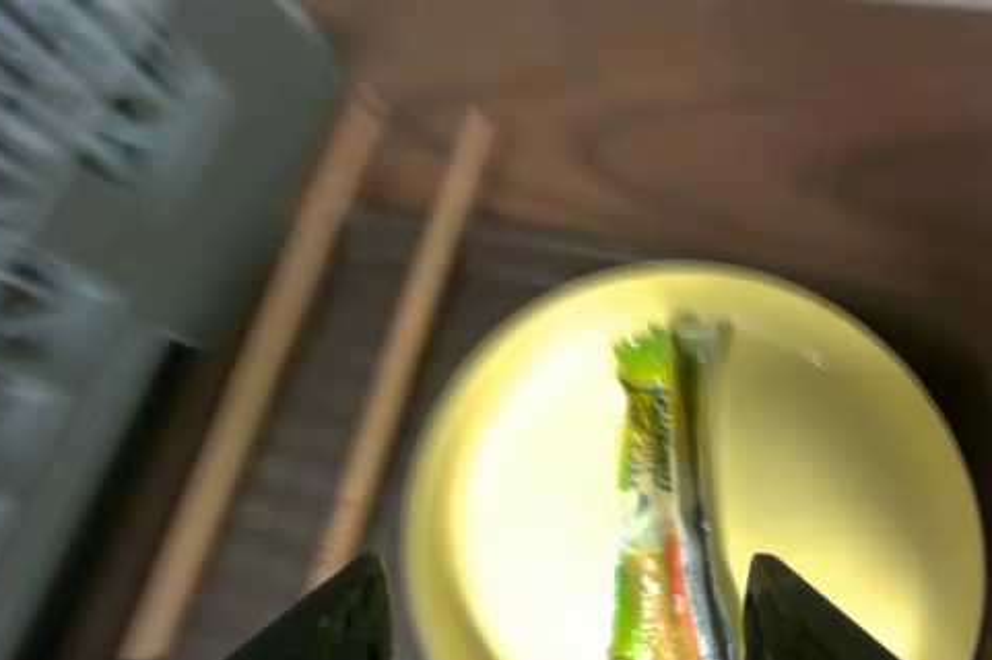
Is the pointing axis of your fingers within 5 centimetres of the green-and-orange wrapper at column 667, row 541? Reply YES or NO.
Answer: NO
how far ahead along the gripper direction is the green-and-orange wrapper at column 667, row 541
In centimetres, please.
Answer: Approx. 12 centimetres
